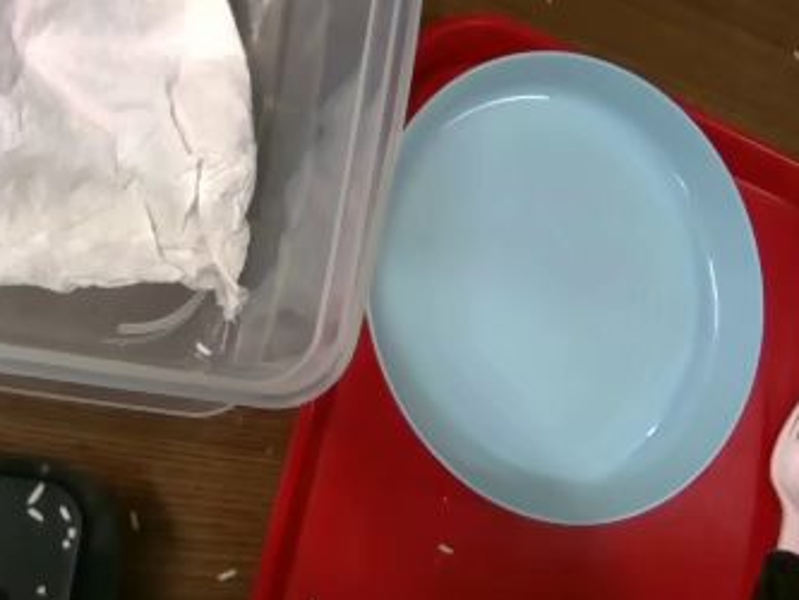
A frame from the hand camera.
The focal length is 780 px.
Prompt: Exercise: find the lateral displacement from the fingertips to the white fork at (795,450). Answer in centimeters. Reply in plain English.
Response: Estimate: 19.0 centimeters right.

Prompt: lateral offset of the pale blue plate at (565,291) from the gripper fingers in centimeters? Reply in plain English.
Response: Roughly 7.7 centimeters right.

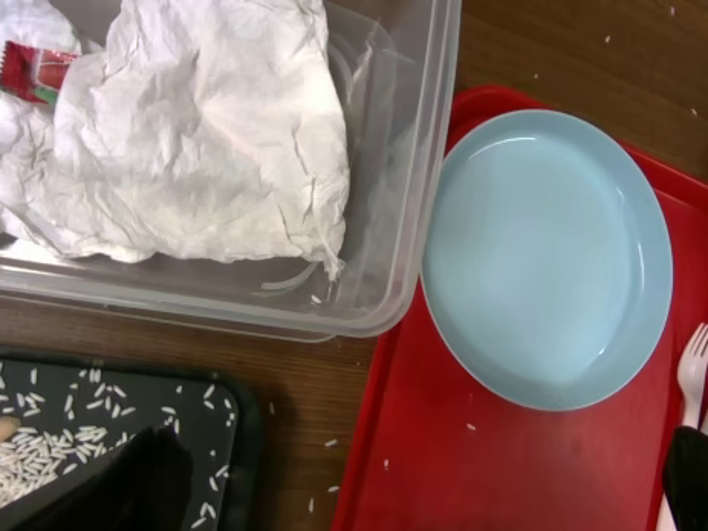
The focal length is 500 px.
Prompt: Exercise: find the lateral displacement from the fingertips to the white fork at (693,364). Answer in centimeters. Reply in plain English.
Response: Estimate: 19.0 centimeters right.

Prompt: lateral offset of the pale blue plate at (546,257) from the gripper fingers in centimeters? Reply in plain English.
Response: Roughly 7.7 centimeters right.

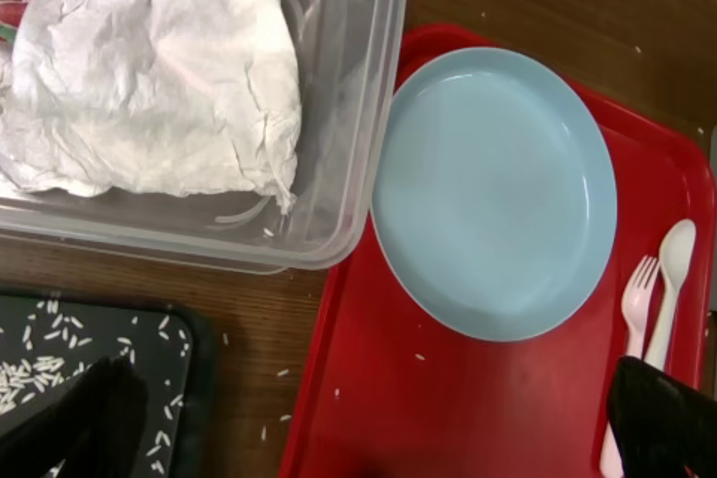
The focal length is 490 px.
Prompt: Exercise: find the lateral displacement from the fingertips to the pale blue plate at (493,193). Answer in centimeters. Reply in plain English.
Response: Estimate: 7.7 centimeters right.

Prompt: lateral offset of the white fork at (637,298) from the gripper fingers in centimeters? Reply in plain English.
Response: Roughly 19.0 centimeters right.

